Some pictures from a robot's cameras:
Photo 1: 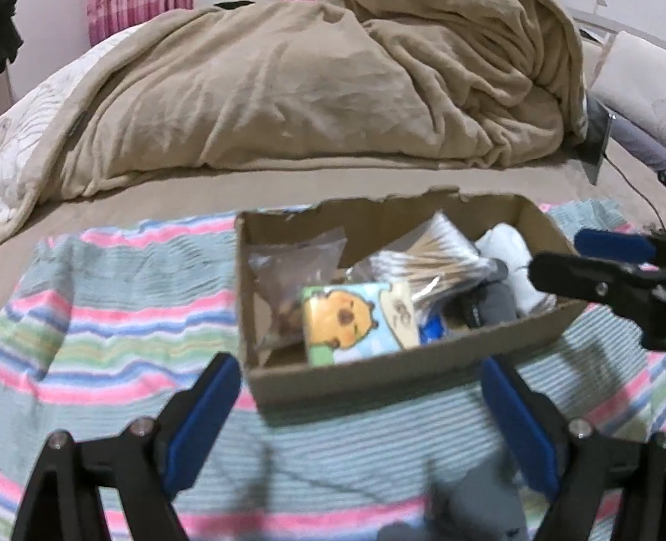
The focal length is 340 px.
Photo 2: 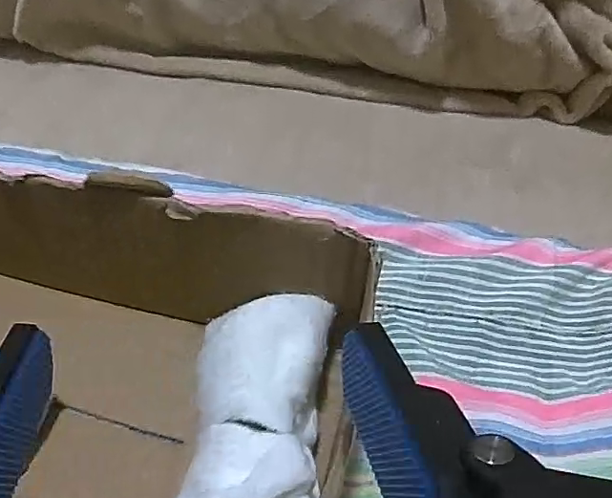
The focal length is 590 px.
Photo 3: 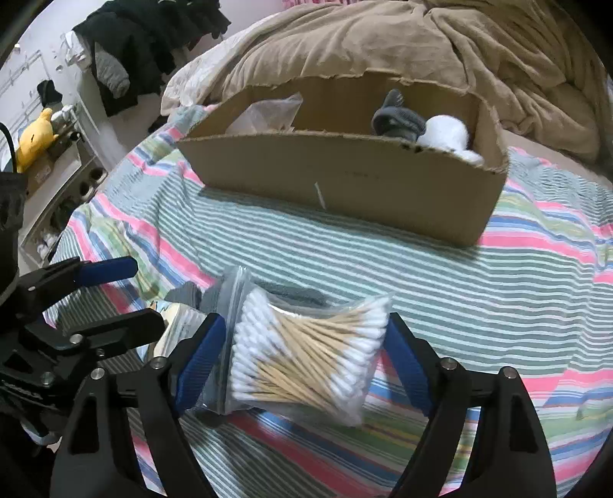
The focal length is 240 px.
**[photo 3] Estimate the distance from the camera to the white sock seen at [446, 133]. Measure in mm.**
138 mm

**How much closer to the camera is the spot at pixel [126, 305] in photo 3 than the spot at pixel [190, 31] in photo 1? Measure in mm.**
300 mm

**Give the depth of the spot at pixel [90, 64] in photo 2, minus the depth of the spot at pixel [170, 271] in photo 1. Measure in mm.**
159 mm

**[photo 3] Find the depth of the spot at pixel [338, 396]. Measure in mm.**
89 mm

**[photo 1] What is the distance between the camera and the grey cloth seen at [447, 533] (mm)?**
148 mm

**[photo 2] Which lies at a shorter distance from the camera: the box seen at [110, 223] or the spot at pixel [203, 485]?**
the spot at pixel [203, 485]

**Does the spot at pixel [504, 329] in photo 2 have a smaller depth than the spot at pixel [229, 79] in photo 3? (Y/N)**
Y

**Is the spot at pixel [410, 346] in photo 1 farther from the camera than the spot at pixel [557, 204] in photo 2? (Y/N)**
N

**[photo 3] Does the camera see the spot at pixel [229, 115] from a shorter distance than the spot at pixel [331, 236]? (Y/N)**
N

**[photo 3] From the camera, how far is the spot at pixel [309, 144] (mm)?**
122 mm

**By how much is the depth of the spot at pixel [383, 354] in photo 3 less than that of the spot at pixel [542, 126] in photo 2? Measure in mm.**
271 mm

